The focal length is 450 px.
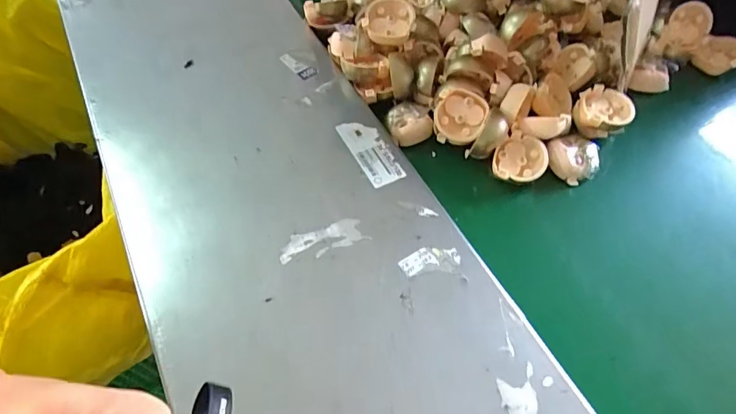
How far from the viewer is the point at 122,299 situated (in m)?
0.466

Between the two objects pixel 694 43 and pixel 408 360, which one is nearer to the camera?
pixel 408 360

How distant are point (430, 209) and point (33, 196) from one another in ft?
2.472

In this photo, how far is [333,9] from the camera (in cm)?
48.6

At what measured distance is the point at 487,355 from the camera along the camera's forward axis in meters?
0.310

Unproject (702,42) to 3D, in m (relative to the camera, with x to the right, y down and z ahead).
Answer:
(0.365, -0.180, 0.494)

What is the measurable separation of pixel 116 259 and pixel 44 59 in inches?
22.16

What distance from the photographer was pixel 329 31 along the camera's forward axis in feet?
1.640

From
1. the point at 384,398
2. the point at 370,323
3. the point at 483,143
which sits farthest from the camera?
the point at 483,143

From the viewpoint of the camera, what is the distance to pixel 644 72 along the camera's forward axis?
0.475 metres

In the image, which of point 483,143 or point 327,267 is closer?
point 327,267

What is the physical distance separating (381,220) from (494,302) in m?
0.108

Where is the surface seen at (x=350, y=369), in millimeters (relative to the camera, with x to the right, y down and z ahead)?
(-12, 112, 311)

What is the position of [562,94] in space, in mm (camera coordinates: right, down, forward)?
(199, -115, 463)

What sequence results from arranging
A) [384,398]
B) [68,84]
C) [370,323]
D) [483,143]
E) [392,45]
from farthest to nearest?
[68,84] → [392,45] → [483,143] → [370,323] → [384,398]

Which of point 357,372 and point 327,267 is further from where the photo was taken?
point 327,267

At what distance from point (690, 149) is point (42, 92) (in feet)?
3.238

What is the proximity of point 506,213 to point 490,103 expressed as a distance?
0.352 feet

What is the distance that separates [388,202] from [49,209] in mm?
695

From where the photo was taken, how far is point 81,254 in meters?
0.426

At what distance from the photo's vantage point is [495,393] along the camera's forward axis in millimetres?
298

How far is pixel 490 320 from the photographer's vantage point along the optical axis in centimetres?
32.2

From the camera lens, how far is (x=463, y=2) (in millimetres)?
486
